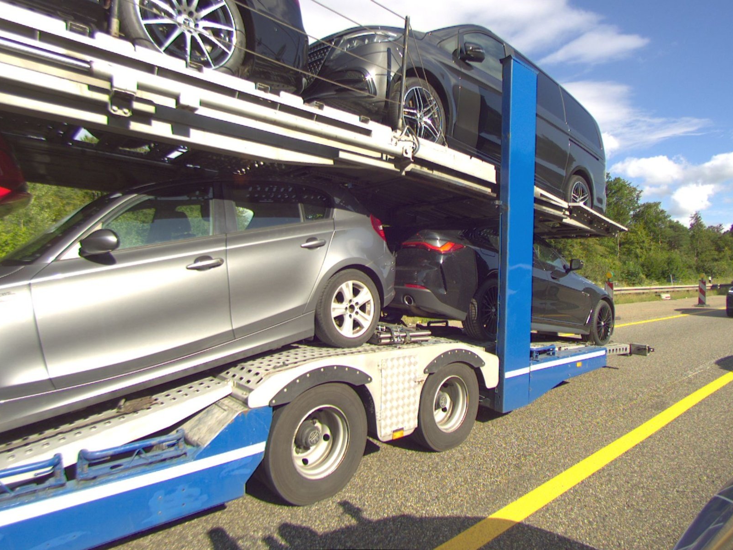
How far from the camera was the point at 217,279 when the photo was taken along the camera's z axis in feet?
9.50

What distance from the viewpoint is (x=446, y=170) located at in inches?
158

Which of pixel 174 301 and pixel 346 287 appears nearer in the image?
pixel 174 301

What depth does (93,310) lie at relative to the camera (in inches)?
96.1

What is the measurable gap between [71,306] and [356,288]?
1938 mm

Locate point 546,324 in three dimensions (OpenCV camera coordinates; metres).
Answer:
(2.20, 0.58, 5.57)

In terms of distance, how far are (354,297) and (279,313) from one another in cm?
75

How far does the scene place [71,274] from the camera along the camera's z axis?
2395 millimetres

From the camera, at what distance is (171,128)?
8.23ft

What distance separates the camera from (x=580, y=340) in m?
6.22

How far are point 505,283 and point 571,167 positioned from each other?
2380mm

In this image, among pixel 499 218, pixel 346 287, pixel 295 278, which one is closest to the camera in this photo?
pixel 295 278

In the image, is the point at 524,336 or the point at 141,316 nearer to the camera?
the point at 141,316

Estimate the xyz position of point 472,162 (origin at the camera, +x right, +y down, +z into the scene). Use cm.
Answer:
(98, -100, 420)

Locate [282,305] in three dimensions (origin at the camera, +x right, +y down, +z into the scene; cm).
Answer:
(-59, 21, 320)

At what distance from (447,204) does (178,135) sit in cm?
426

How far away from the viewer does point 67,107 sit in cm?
218

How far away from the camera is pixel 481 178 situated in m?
4.37

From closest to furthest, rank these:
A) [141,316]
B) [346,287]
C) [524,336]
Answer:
[141,316]
[346,287]
[524,336]

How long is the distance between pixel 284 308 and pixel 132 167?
226cm

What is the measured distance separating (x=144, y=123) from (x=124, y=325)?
1067mm

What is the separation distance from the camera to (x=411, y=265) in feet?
15.1

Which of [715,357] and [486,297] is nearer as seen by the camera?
[486,297]
